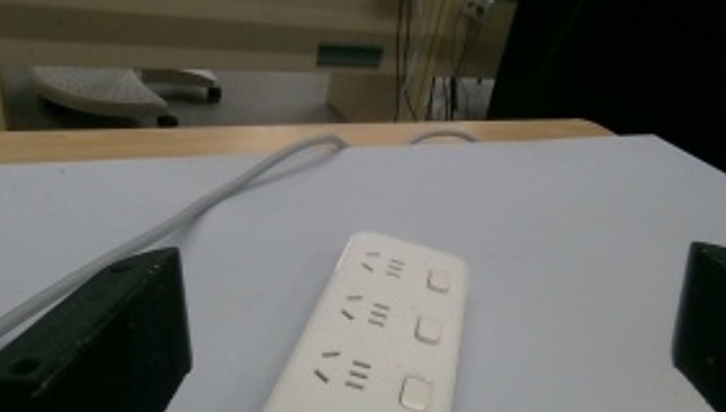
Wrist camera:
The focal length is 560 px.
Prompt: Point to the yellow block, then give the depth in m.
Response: I can't tell, because I don't see any yellow block.

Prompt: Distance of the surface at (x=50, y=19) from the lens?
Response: ~1.28 m

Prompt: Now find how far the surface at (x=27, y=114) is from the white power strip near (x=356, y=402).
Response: ~1.86 m

